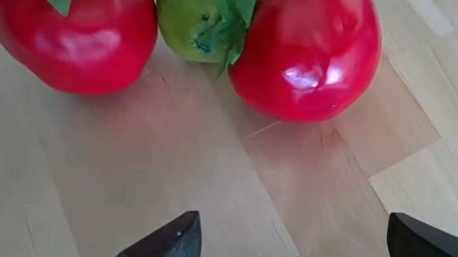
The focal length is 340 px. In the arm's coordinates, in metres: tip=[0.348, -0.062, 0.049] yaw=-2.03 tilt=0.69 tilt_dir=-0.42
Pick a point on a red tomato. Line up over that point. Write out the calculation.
Red tomato: pixel (85, 49)
Going straight down, the gripper lands at: (294, 249)
Gap right in the picture ≈ -0.085 m
Gap up in the picture ≈ 0.074 m
Picture right, in the arm's axes = (cos(yaw), sin(yaw)) = (cos(-2.03), sin(-2.03)) = (-0.443, -0.896)
Picture up, in the arm's axes = (-sin(yaw), cos(yaw)) = (0.896, -0.443)
Move = gap right × picture right + gap up × picture up = -0.085 × (-0.443, -0.896) + 0.074 × (0.896, -0.443) = (0.104, 0.043) m
New position = tip + move = (0.348, -0.062) + (0.104, 0.043) = (0.452, -0.019) m
Length of the move = √(0.104² + 0.043²) = 0.113 m
Already lined up (within 0.02 m)? 0.113 ≥ 0.02, so no
